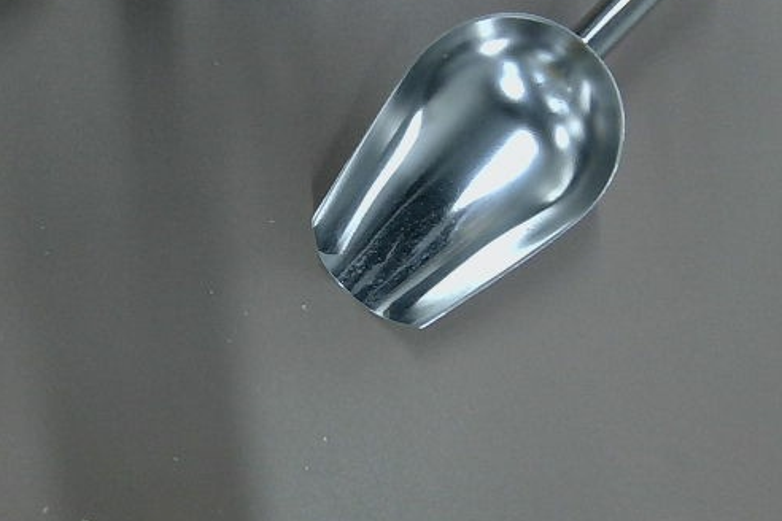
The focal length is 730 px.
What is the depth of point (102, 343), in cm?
34.3
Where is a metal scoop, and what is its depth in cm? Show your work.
Position in the image: (491, 151)
Edge pixels: (468, 22), (622, 135)
Apparent size = √((622 - 468)² + (135 - 22)²) = 191 px
Real size ≈ 8.0 cm
Distance from the camera = focal length · real size / apparent size = 730 · 8.0 / 191 = 30.6 cm
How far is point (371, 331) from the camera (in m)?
0.348
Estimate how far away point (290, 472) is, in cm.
34.7
